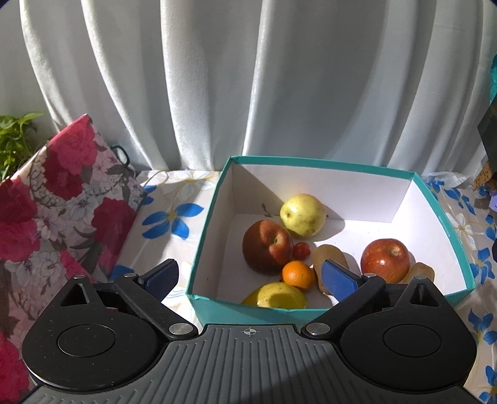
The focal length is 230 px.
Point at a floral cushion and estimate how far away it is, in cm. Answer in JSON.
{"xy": [56, 202], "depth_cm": 23.4}
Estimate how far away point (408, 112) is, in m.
0.38
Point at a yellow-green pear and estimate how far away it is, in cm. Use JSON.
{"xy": [303, 214], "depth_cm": 30.4}
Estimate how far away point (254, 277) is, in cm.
29.1
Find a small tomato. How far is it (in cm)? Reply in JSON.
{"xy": [301, 250], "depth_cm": 30.0}
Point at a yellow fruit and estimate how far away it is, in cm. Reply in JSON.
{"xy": [275, 295], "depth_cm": 21.2}
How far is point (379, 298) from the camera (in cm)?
7.4
